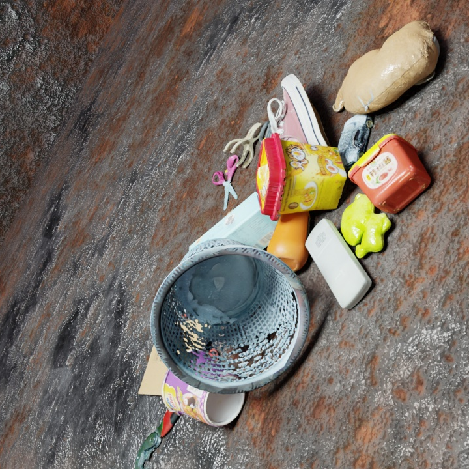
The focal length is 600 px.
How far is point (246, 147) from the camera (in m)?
1.224
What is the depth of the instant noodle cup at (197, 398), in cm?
95.5
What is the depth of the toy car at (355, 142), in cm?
98.3
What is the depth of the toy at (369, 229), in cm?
87.9
